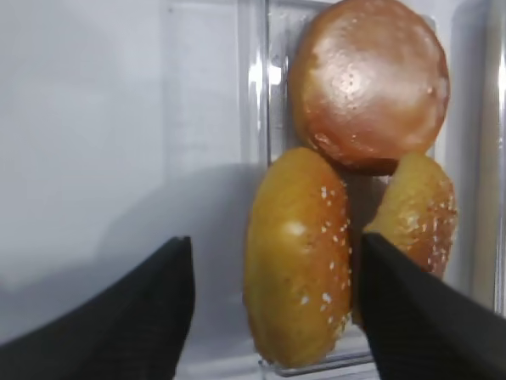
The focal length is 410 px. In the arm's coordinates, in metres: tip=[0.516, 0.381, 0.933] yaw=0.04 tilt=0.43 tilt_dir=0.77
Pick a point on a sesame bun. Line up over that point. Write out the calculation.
Sesame bun: at (298, 254)
Spot straight below the gripper: (255, 261)
Error right in the image ≈ 0.014 m
Error up in the image ≈ 0.002 m
Image right, in the arm's axes = (cos(yaw), sin(yaw)) = (cos(0.04), sin(0.04)) = (0.999, 0.040)
Image up, in the arm's axes = (-sin(yaw), cos(yaw)) = (-0.040, 0.999)
Move = error right × image right + error up × image up = 0.014 × (0.999, 0.040) + 0.002 × (-0.040, 0.999) = (0.014, 0.003) m
New position = tip + move = (0.516, 0.381) + (0.014, 0.003) = (0.530, 0.384) m
Length of the move = √(0.014² + 0.003²) = 0.014 m
Lined up to begin with (within 0.02 m)? 0.014 < 0.02, so yes
